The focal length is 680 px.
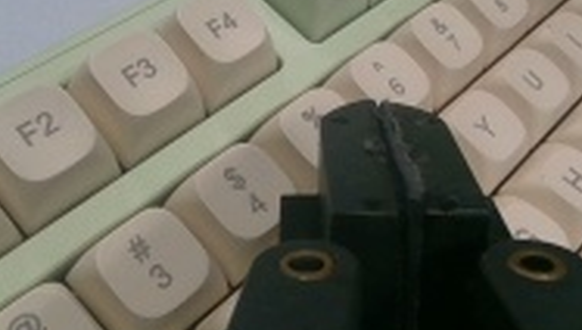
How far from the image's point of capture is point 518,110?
135mm

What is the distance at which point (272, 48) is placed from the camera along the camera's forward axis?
12.7cm

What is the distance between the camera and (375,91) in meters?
0.12

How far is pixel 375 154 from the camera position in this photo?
0.296 ft

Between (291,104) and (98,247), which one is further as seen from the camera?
(291,104)

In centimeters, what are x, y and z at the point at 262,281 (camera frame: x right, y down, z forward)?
(-0.3, 1.2, 6.8)

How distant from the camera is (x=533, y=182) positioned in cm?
12.6

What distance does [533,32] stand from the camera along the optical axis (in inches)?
5.82

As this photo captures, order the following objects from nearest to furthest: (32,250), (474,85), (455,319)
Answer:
(455,319)
(32,250)
(474,85)

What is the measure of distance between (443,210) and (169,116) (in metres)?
0.05

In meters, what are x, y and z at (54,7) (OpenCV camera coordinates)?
(-0.058, -0.039, 0.168)

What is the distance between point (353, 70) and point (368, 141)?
0.03 m

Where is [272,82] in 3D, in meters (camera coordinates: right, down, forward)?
(-0.003, -0.016, 0.128)

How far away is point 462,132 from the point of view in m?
0.13

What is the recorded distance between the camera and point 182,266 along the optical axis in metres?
0.10

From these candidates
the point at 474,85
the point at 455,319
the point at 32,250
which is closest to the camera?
the point at 455,319

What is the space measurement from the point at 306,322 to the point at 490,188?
0.07m

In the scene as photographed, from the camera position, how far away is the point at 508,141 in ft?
0.42

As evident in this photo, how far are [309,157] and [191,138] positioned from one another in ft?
0.07

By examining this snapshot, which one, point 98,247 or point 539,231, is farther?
point 539,231

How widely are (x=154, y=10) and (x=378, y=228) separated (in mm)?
68

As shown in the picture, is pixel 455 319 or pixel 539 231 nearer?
pixel 455 319
